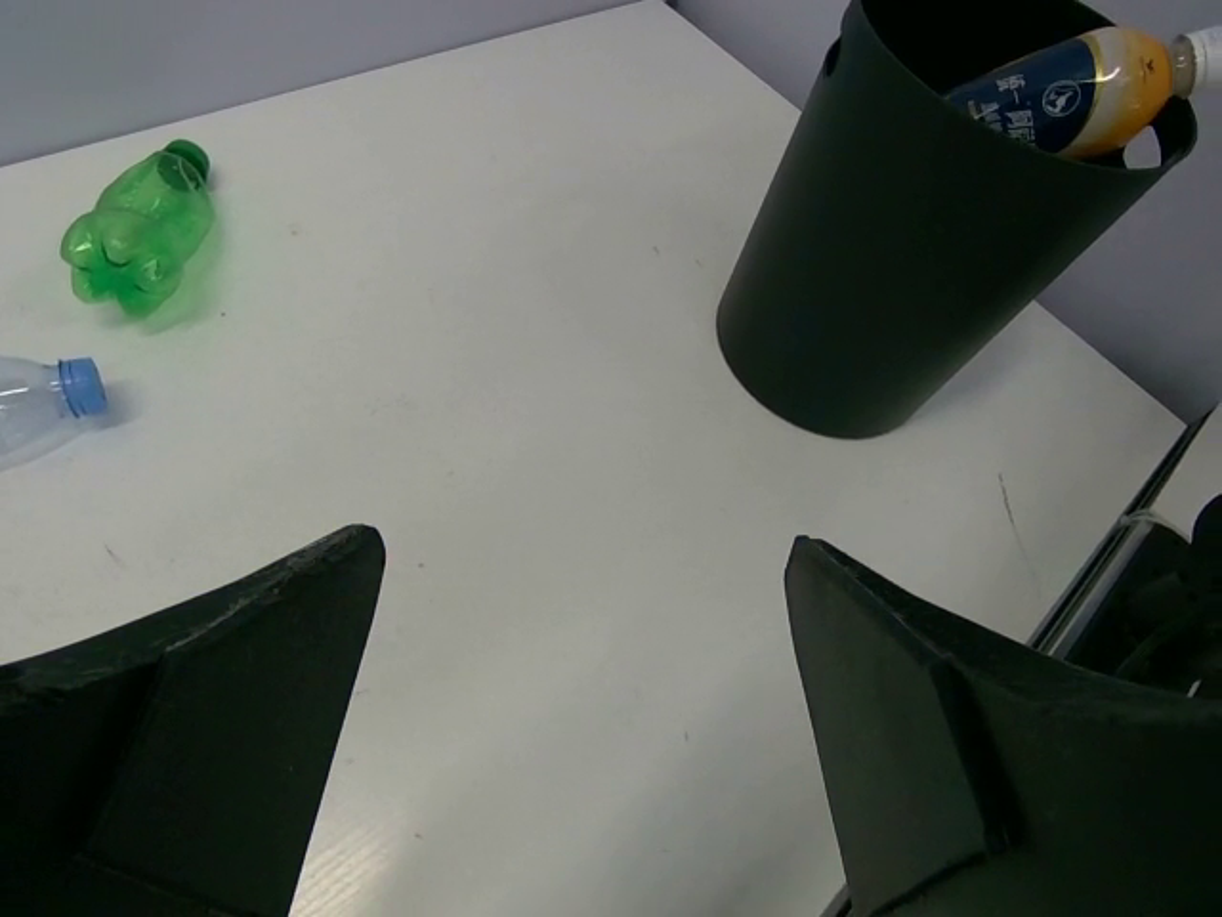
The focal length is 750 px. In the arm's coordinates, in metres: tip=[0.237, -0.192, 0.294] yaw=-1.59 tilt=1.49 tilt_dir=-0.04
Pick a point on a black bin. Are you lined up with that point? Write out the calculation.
Black bin: at (909, 228)
Spot straight below the gripper: (477, 809)
Gap right in the picture: about 0.188 m
Gap up in the picture: about 0.264 m
Picture right, in the arm's axes = (cos(yaw), sin(yaw)) = (cos(-1.59), sin(-1.59)) = (-0.019, -1.000)
Picture up, in the arm's axes = (-sin(yaw), cos(yaw)) = (1.000, -0.019)
Move = gap right * picture right + gap up * picture up = 0.188 * (-0.019, -1.000) + 0.264 * (1.000, -0.019) = (0.260, -0.193) m
New position = tip + move = (0.237, -0.192) + (0.260, -0.193) = (0.497, -0.385) m
Length of the move = sqrt(0.260^2 + (-0.193)^2) = 0.324 m
Lined up (within 0.02 m)? 0.324 >= 0.02, so no
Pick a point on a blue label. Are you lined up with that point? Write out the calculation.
Blue label: at (1037, 100)
Spot straight below the gripper: (477, 809)
Gap right in the picture: about 0.247 m
Gap up in the picture: about 0.320 m
Picture right, in the arm's axes = (cos(yaw), sin(yaw)) = (cos(-1.59), sin(-1.59)) = (-0.019, -1.000)
Picture up, in the arm's axes = (-sin(yaw), cos(yaw)) = (1.000, -0.019)
Move = gap right * picture right + gap up * picture up = 0.247 * (-0.019, -1.000) + 0.320 * (1.000, -0.019) = (0.315, -0.253) m
New position = tip + move = (0.237, -0.192) + (0.315, -0.253) = (0.552, -0.445) m
Length of the move = sqrt(0.315^2 + (-0.253)^2) = 0.404 m
Lined up (within 0.02 m)? 0.404 >= 0.02, so no
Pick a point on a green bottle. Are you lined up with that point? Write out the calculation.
Green bottle: at (128, 247)
Spot straight below the gripper: (477, 809)
Gap right in the picture: about -0.236 m
Gap up in the picture: about 0.277 m
Picture right, in the arm's axes = (cos(yaw), sin(yaw)) = (cos(-1.59), sin(-1.59)) = (-0.019, -1.000)
Picture up, in the arm's axes = (-sin(yaw), cos(yaw)) = (1.000, -0.019)
Move = gap right * picture right + gap up * picture up = -0.236 * (-0.019, -1.000) + 0.277 * (1.000, -0.019) = (0.281, 0.231) m
New position = tip + move = (0.237, -0.192) + (0.281, 0.231) = (0.518, 0.039) m
Length of the move = sqrt(0.281^2 + 0.231^2) = 0.364 m
Lined up (within 0.02 m)? 0.364 >= 0.02, so no
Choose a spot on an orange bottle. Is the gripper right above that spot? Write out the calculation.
Orange bottle: at (1079, 96)
Spot straight below the gripper: (477, 809)
Gap right in the picture: about 0.263 m
Gap up in the picture: about 0.315 m
Picture right, in the arm's axes = (cos(yaw), sin(yaw)) = (cos(-1.59), sin(-1.59)) = (-0.019, -1.000)
Picture up, in the arm's axes = (-sin(yaw), cos(yaw)) = (1.000, -0.019)
Move = gap right * picture right + gap up * picture up = 0.263 * (-0.019, -1.000) + 0.315 * (1.000, -0.019) = (0.310, -0.269) m
New position = tip + move = (0.237, -0.192) + (0.310, -0.269) = (0.547, -0.461) m
Length of the move = sqrt(0.310^2 + (-0.269)^2) = 0.410 m
Lined up (within 0.02 m)? 0.410 >= 0.02, so no
